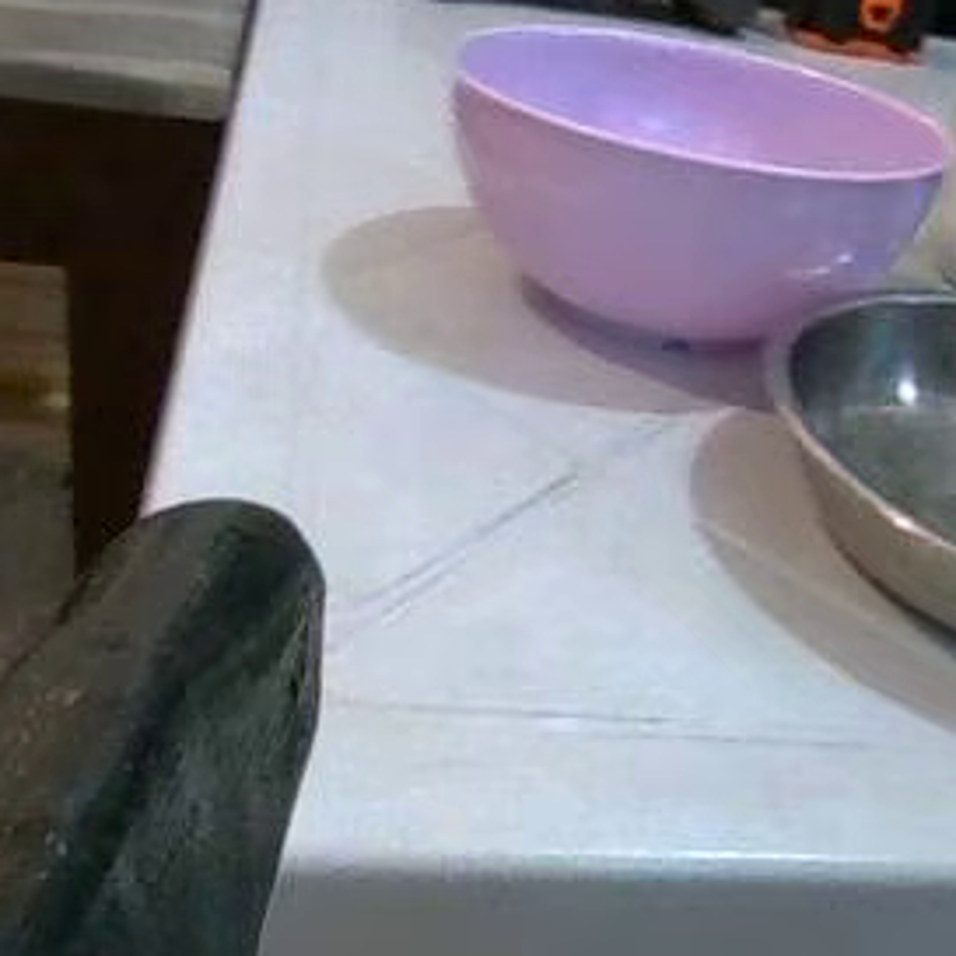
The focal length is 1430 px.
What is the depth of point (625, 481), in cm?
33.5
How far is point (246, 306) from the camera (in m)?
0.380
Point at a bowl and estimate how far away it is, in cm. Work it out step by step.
Location: (684, 187)
Opposite edges: (456, 136), (905, 243)
Span in the image = sqrt((905 - 456)^2 + (243 - 136)^2) = 462 px
Real span ≈ 12.1 cm
Distance from the camera = focal length * real span / span in the image = 1430 * 12.1 / 462 = 37.5 cm
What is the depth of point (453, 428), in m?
0.342
